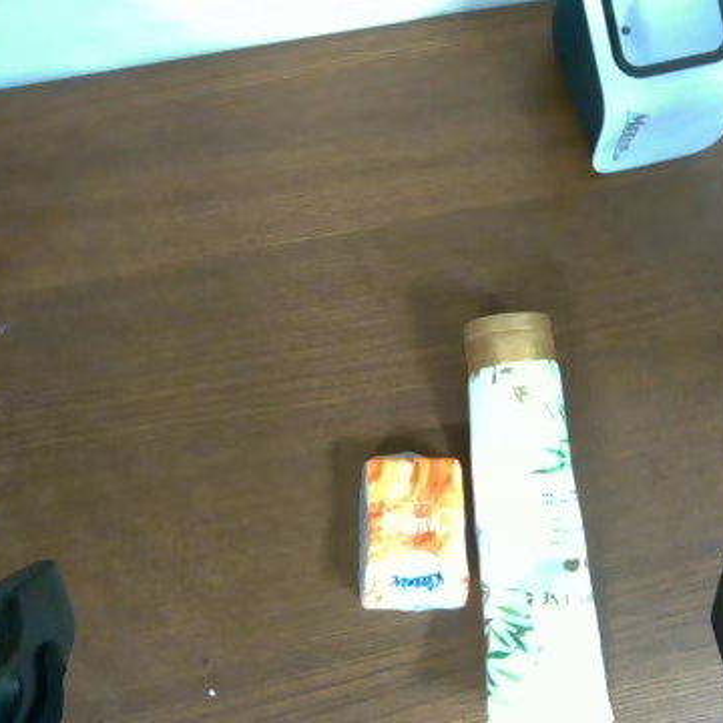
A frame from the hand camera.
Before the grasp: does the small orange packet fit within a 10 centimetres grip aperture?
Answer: yes
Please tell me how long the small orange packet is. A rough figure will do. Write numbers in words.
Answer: eight centimetres
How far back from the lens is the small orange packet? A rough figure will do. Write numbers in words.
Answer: thirty-three centimetres
